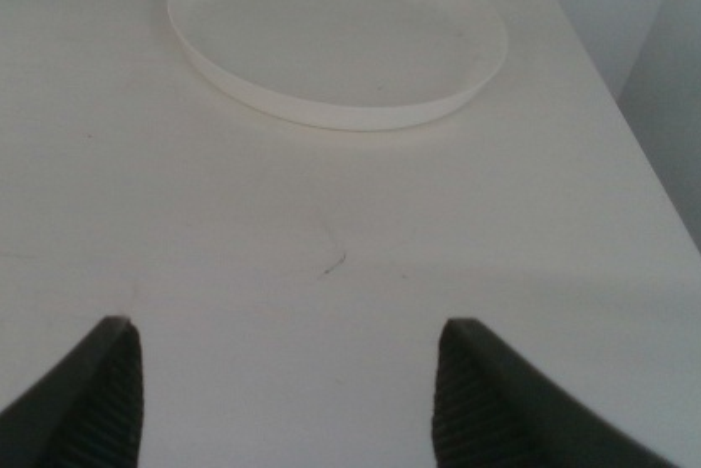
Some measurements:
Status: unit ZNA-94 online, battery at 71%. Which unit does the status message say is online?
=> The unit that is online is ZNA-94.
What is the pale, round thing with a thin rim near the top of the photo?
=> It looks like a shallow, round dish or lid, though it's hard to be sure which.
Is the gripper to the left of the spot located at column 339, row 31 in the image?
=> yes
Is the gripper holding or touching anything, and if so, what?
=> The gripper doesn't appear to be holding or touching anything.
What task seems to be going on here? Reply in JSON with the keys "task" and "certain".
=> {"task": "unclear, but the open gripper may be about to approach something on the white surface", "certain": false}
